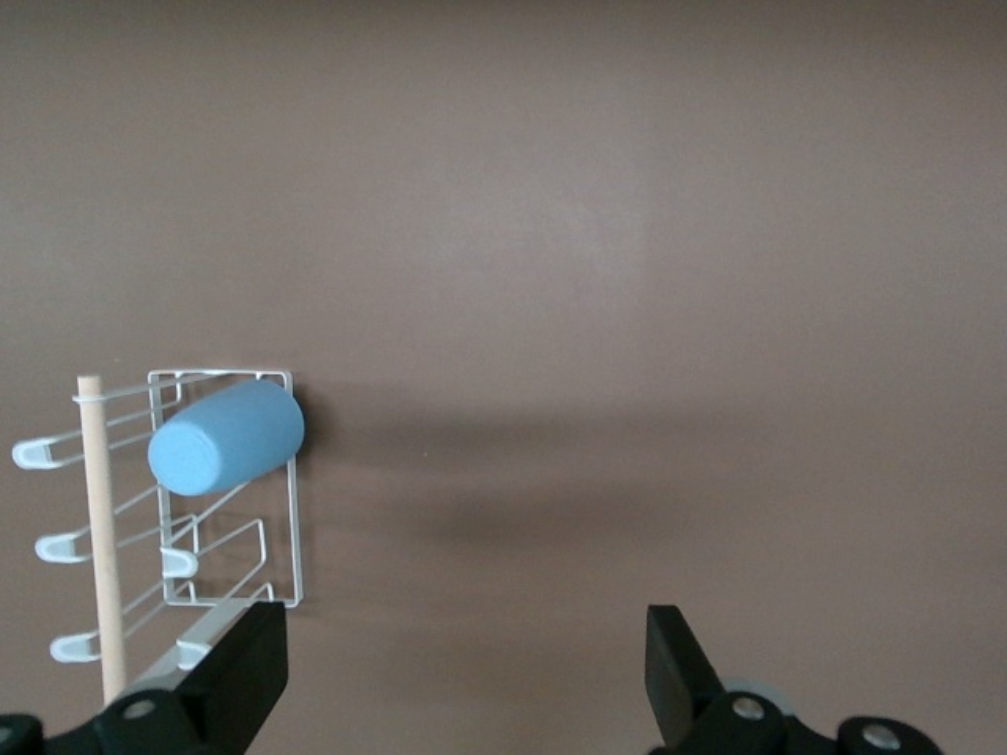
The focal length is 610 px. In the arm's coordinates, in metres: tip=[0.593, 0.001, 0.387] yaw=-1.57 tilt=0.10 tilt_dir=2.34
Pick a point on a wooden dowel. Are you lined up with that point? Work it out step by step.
Wooden dowel: at (106, 537)
Spot straight below the gripper: (527, 386)
Offset right in the picture ≈ -0.280 m
Offset up in the picture ≈ -0.073 m
Picture right, in the arm's axes = (cos(yaw), sin(yaw)) = (cos(-1.57), sin(-1.57)) = (0.001, -1.000)
Picture up, in the arm's axes = (-sin(yaw), cos(yaw)) = (1.000, 0.001)
Move = offset right * picture right + offset up * picture up = -0.280 * (0.001, -1.000) + (-0.073) * (1.000, 0.001) = (-0.073, 0.280) m
Goal = tip + move = (0.593, 0.001) + (-0.073, 0.280) = (0.520, 0.281) m
Distance to move = sqrt((-0.073)^2 + 0.280^2) = 0.289 m
Lined up (within 0.02 m)? 0.289 >= 0.02, so no
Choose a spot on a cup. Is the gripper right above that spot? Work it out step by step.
Cup: at (224, 441)
Spot straight below the gripper: (527, 386)
Offset right in the picture ≈ -0.208 m
Offset up in the picture ≈ -0.014 m
Picture right, in the arm's axes = (cos(yaw), sin(yaw)) = (cos(-1.57), sin(-1.57)) = (0.001, -1.000)
Picture up, in the arm's axes = (-sin(yaw), cos(yaw)) = (1.000, 0.001)
Move = offset right * picture right + offset up * picture up = -0.208 * (0.001, -1.000) + (-0.014) * (1.000, 0.001) = (-0.014, 0.208) m
Goal = tip + move = (0.593, 0.001) + (-0.014, 0.208) = (0.579, 0.209) m
Distance to move = sqrt((-0.014)^2 + 0.208^2) = 0.208 m
Lined up (within 0.02 m)? 0.208 >= 0.02, so no
